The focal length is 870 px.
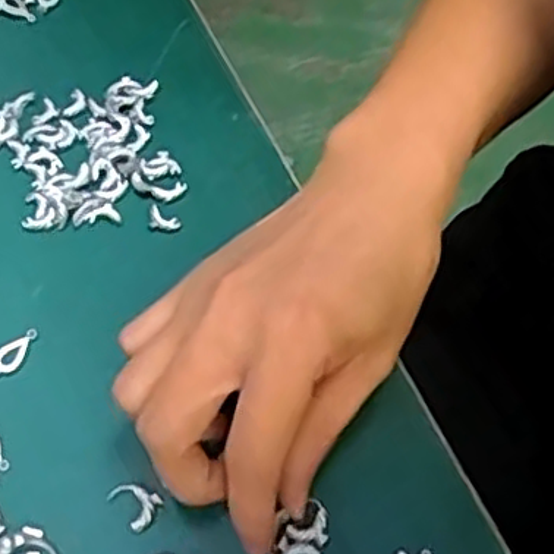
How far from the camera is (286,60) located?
4.467 ft

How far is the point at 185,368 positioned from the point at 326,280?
0.158ft

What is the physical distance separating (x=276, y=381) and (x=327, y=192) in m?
0.071

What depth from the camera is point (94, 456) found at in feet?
0.950

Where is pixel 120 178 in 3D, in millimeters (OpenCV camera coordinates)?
(-62, -39, 342)

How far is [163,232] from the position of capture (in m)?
0.333

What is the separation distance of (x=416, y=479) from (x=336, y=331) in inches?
2.68

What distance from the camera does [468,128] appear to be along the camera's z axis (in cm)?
31.0

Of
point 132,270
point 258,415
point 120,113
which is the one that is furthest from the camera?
point 120,113

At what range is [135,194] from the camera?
0.340m

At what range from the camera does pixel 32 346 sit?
1.012 feet

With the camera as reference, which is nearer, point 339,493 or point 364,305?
point 364,305

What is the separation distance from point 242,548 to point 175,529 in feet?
0.074

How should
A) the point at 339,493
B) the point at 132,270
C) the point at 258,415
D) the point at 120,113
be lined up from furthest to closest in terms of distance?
the point at 120,113 > the point at 132,270 > the point at 339,493 > the point at 258,415

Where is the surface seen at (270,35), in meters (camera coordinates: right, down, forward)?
(-0.011, -0.395, 1.408)

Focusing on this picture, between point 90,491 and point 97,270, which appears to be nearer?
point 90,491

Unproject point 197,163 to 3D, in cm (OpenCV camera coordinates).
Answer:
(-3.2, -4.6, 34.8)

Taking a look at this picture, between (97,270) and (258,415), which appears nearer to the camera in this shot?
(258,415)

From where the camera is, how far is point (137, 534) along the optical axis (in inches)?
10.87

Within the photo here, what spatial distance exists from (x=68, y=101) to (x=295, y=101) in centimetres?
96.0

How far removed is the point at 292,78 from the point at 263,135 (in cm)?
100.3

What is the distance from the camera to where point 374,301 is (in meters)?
0.260

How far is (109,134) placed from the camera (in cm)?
35.3
